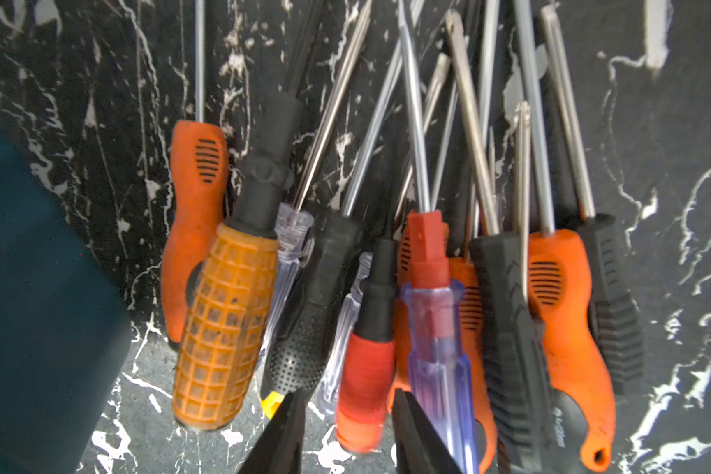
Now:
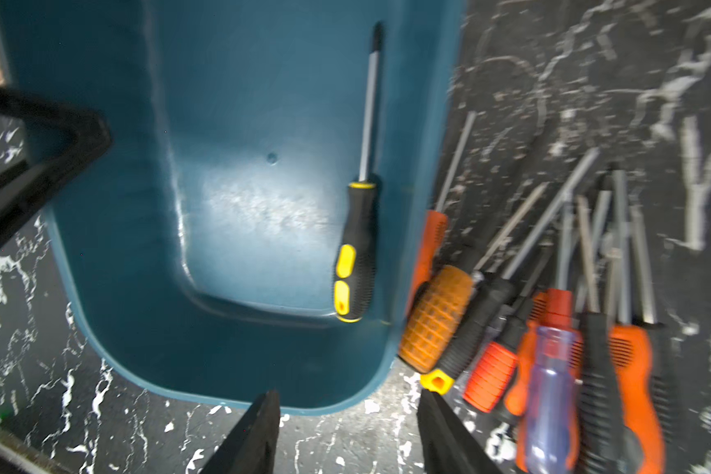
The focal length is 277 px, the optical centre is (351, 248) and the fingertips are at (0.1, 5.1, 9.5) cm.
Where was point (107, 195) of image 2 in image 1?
out of view
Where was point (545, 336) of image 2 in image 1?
[417, 304]
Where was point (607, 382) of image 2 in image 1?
[520, 353]
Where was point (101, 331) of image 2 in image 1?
out of view
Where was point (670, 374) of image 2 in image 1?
[622, 290]
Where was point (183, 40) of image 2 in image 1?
out of view
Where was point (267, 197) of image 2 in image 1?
out of view
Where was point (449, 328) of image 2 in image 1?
[234, 344]
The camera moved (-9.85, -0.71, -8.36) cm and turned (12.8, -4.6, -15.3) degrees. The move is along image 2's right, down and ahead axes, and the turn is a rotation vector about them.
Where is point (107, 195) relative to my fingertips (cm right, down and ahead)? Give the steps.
In image 1: out of view, so can't triangulate
Depth ≈ 15.7 cm
Right of the camera ≈ -13.8 cm
Down from the camera ≈ -2.8 cm
From the fingertips = (right, down, depth) - fingertips = (-13.8, -2.8, 15.7) - (0.1, 5.1, 9.5) = (-13.9, -7.9, 6.2) cm
Between the fingers? no
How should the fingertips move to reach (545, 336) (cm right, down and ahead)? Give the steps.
In image 1: (417, 304)
Lens distortion: small
Without the rotation = (417, 304) rotated by (-12.8, 4.6, 15.3) degrees = (419, 395)
Parallax in x = 419 - 545 = -126 px
Pixels from centre = 419 - 351 = 68 px
Depth = (focal length · move right - pixels from centre · move ahead) / parallax = (277 · (-9.85) - 68 · (-8.36)) / (-126) = (-2728.45 - (-568.48)) / (-126) = -2159.97 / (-126) = 17.1 cm
Right of the camera ≈ 12.0 cm
Down from the camera ≈ 5.1 cm
From the fingertips = (right, down, depth) - fingertips = (12.0, 5.1, 17.1) - (0.1, 5.1, 9.5) = (11.9, 0.0, 7.6) cm
Between the fingers? no
